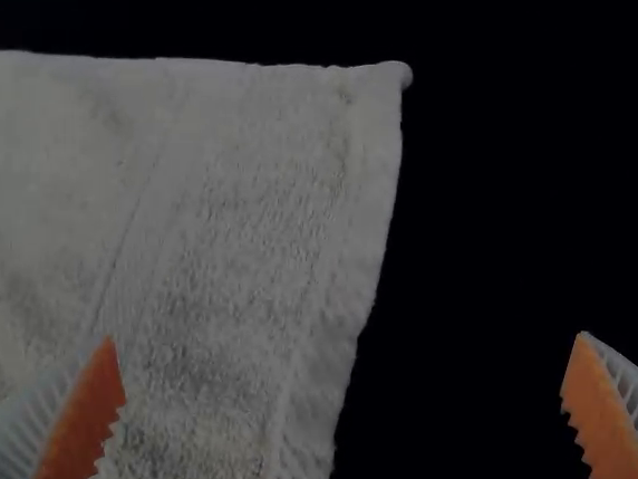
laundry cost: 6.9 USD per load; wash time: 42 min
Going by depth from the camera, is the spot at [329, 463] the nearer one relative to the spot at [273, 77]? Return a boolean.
true

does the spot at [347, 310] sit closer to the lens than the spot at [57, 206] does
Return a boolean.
true

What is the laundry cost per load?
6.9 USD

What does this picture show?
A pale, fluffy towel lies on a very dark surface, with the orange and grey tips of a gripper at the bottom corners.

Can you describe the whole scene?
The view is dim, with a whitish towel covering much of the left side and a nearly black background filling the rest. Two orange gripper fingers with ridged grey parts reach in from the lower left and lower right, and nothing is visible between them on the dark right side.

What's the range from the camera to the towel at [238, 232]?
Somewhere near 18.2 cm.

